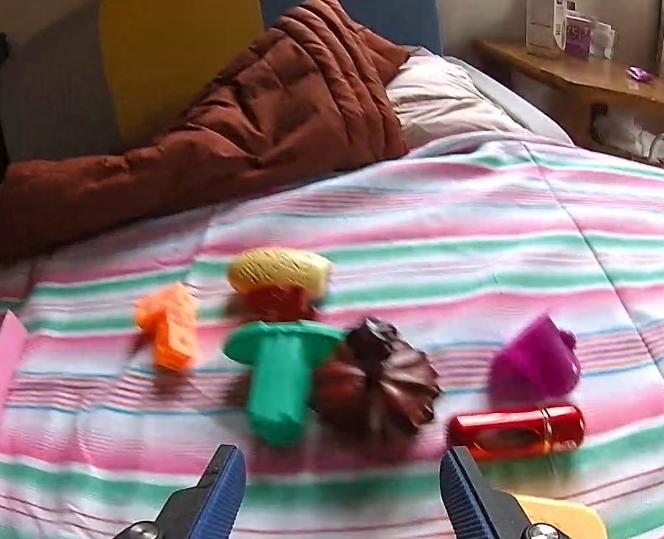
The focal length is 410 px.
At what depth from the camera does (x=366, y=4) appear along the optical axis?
747 mm

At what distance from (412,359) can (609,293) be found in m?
0.18

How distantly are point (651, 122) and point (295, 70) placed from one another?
0.85m

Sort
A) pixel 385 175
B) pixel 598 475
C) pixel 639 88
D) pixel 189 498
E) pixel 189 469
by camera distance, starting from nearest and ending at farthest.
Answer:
pixel 189 498
pixel 598 475
pixel 189 469
pixel 385 175
pixel 639 88

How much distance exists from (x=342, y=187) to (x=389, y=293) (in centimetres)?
13.2

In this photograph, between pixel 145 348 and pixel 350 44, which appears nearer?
pixel 145 348

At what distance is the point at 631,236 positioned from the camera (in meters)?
0.30

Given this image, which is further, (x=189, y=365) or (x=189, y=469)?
(x=189, y=365)

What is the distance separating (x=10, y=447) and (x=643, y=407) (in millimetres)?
423

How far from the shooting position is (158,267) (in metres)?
0.33

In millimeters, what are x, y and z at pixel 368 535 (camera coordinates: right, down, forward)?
(17, 120, 156)

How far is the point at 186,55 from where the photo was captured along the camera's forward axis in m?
0.77

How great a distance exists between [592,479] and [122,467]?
0.855ft

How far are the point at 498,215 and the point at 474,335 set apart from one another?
140 mm

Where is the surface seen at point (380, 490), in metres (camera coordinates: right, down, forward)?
(0.023, 0.105, 0.173)

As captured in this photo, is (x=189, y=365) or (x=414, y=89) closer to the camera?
(x=189, y=365)

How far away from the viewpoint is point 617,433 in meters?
0.17

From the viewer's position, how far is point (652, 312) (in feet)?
0.76

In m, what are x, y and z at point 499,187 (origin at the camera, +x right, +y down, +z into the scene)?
(0.159, -0.084, 0.365)

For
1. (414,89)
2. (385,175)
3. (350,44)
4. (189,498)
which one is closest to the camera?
(189,498)

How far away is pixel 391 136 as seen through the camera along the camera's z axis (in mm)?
441

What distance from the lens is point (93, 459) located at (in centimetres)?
19.6

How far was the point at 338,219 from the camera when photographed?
0.35 meters
